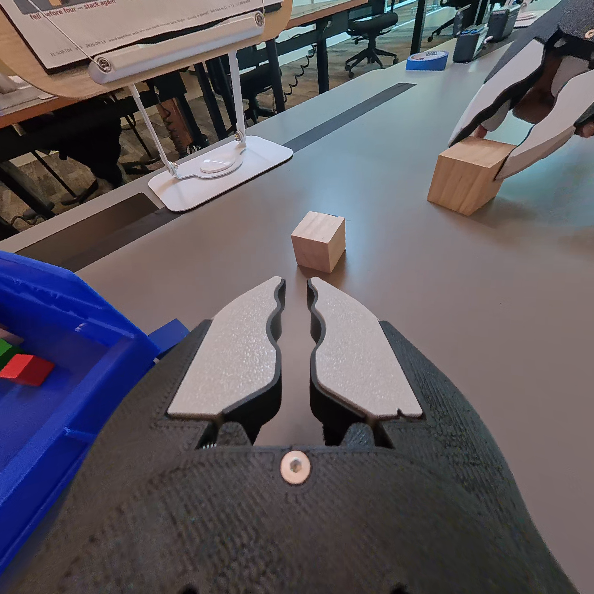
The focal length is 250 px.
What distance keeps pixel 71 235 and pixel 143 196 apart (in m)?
0.12

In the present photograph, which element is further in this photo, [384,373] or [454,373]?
[454,373]

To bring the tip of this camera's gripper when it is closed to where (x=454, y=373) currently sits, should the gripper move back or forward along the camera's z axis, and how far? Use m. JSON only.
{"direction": "forward", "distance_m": 0.027}

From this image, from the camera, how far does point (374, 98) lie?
21.00 inches

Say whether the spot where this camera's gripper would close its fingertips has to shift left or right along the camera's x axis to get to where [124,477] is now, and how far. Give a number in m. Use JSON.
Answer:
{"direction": "left", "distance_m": 0.035}

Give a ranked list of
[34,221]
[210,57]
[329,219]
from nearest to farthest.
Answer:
[329,219] < [210,57] < [34,221]

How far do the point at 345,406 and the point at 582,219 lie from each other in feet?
1.07

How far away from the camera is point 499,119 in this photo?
0.895 ft

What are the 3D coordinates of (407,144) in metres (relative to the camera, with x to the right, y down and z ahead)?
(0.170, -0.233, 0.383)

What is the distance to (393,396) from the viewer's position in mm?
68

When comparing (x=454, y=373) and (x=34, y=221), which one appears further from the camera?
(x=34, y=221)

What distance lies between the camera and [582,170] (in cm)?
28.0

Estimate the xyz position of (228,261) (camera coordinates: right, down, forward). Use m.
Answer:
(-0.077, -0.040, 0.282)

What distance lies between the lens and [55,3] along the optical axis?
230mm

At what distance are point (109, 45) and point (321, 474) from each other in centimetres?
40.6

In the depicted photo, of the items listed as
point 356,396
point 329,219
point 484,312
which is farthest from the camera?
point 329,219

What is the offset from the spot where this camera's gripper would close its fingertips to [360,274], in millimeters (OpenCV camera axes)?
(61, -12, 94)

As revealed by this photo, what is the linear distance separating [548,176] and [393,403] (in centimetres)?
37.7

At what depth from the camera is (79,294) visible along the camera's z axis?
0.502 ft

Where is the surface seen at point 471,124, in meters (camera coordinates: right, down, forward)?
(0.177, -0.175, 0.253)

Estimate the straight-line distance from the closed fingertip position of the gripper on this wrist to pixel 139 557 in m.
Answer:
0.12

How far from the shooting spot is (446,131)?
38.8cm

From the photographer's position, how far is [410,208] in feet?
0.94

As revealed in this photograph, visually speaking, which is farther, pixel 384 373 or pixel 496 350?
pixel 496 350

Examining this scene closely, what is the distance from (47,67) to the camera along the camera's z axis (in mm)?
236

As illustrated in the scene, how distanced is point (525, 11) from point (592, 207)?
1128 millimetres

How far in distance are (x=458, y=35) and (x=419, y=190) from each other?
64.4 cm
